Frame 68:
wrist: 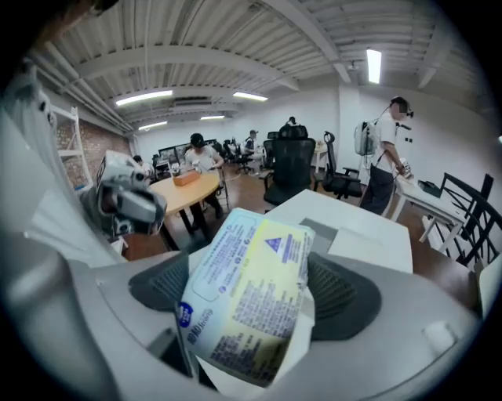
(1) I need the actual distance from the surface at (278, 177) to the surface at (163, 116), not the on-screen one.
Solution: approximately 5.42 m
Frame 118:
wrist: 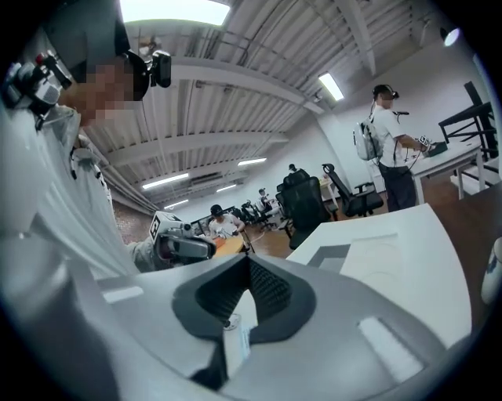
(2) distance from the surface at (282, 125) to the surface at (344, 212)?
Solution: approximately 3.63 m
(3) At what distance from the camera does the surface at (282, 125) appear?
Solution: approximately 3.76 m
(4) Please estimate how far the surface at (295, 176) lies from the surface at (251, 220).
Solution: approximately 3.64 m
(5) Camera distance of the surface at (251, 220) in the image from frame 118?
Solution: approximately 4.88 m
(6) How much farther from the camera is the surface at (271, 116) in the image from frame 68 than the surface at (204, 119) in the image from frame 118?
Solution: 2.03 m
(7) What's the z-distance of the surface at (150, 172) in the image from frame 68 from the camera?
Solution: approximately 2.54 m
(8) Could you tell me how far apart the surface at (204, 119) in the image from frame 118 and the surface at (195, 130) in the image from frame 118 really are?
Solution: approximately 0.38 m
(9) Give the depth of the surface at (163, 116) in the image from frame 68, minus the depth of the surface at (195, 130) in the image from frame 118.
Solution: 1.24 m
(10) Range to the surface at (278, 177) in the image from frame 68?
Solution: approximately 1.55 m
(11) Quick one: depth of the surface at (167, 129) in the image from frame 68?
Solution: approximately 4.22 m
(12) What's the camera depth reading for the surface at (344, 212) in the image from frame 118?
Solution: approximately 1.44 m
